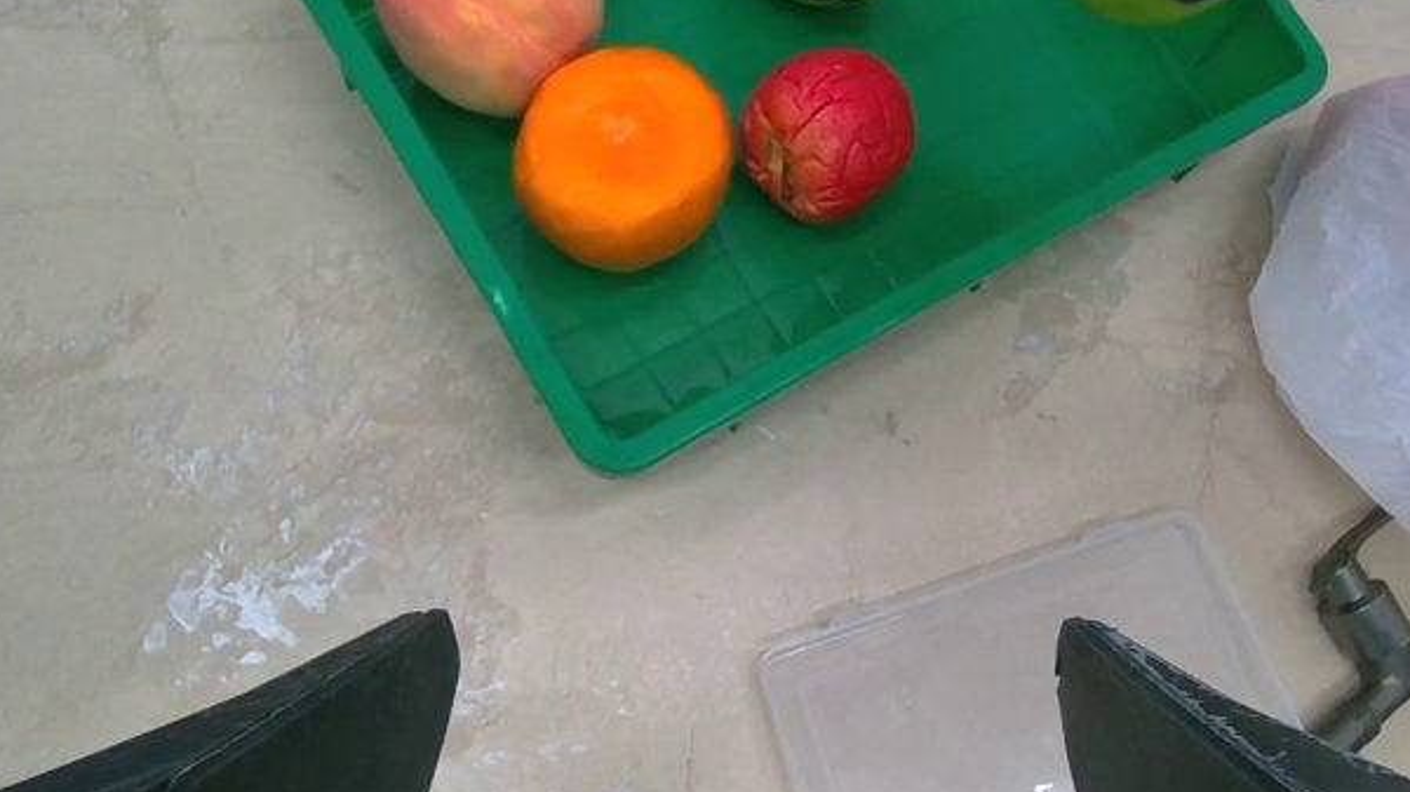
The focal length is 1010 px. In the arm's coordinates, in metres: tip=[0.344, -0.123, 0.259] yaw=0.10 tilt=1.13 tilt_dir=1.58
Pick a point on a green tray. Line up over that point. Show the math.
Green tray: at (1070, 102)
Where the gripper would land: (649, 712)
Gap right in the picture ≈ 0.183 m
Gap up in the picture ≈ 0.285 m
Picture right, in the arm's axes = (cos(yaw), sin(yaw)) = (cos(0.10), sin(0.10)) = (0.995, 0.100)
Picture up, in the arm's axes = (-sin(yaw), cos(yaw)) = (-0.100, 0.995)
Move = gap right × picture right + gap up × picture up = 0.183 × (0.995, 0.100) + 0.285 × (-0.100, 0.995) = (0.154, 0.302) m
New position = tip + move = (0.344, -0.123) + (0.154, 0.302) = (0.498, 0.179) m
Distance to move = √(0.154² + 0.302²) = 0.339 m
Lined up before moving (within 0.02 m)? 0.339 ≥ 0.02, so no
